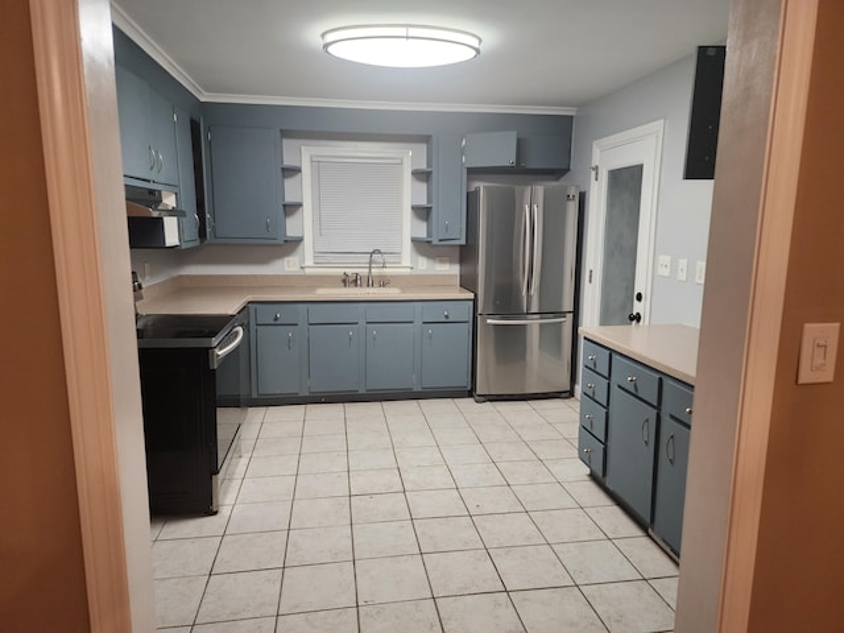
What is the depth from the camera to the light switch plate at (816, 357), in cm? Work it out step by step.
Edge pixels: (822, 322), (814, 384)
Real size parallel to the image plane ≈ 11.7 cm
Size in the image = √((822 − 814)² + (384 − 322)²) = 63 px
Focal length ≈ 560 px
Depth = focal length × real size / size in the image = 560 × 11.7 / 63 = 104.0 cm
